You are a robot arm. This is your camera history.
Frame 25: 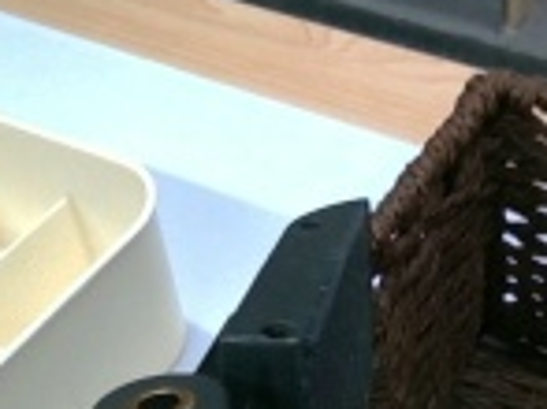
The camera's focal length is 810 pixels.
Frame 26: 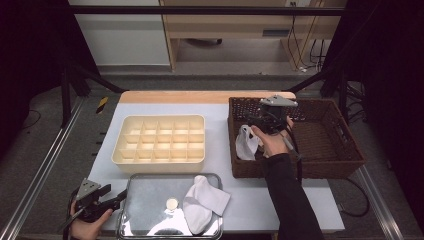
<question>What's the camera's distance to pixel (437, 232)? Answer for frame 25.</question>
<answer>21.8cm</answer>
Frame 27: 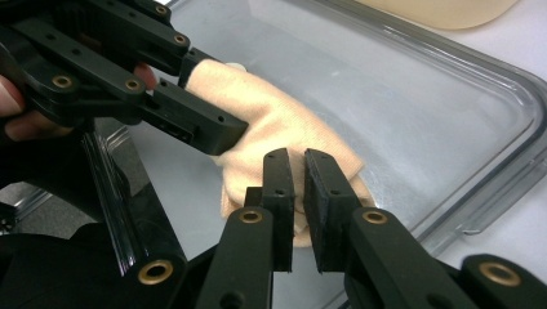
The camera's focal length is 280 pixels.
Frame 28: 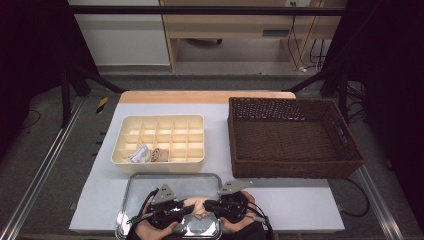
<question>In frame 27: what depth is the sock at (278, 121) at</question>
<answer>9.8cm</answer>
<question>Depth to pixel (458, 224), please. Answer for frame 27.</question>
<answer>10.6cm</answer>
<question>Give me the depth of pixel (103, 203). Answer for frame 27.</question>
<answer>16.4cm</answer>
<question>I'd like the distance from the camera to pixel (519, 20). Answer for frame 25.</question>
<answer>150.0cm</answer>
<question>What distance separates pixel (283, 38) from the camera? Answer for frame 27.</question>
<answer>19.9cm</answer>
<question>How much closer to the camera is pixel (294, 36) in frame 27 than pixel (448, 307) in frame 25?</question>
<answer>4.6cm</answer>
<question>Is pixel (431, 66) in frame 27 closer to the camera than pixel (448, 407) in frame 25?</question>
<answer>Yep</answer>
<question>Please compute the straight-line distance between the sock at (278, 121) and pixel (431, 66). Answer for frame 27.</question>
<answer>10.1cm</answer>
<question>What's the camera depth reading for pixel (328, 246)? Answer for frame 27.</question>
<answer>7.3cm</answer>
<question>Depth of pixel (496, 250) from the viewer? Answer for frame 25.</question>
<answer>27.2cm</answer>
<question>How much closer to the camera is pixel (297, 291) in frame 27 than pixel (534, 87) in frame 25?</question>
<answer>10.9cm</answer>
